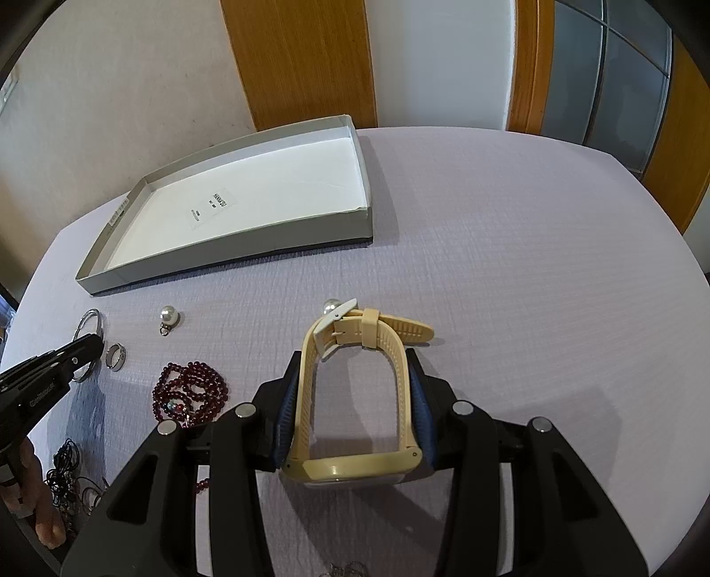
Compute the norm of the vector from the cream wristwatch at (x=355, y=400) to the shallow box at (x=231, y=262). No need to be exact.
129 mm.
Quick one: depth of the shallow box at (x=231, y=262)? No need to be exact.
182 mm.
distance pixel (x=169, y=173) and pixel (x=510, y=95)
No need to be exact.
483 mm.
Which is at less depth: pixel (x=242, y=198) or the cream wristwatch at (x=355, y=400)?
The cream wristwatch at (x=355, y=400).
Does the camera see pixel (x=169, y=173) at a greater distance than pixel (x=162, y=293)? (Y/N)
Y.
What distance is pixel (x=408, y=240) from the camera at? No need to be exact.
177 mm.
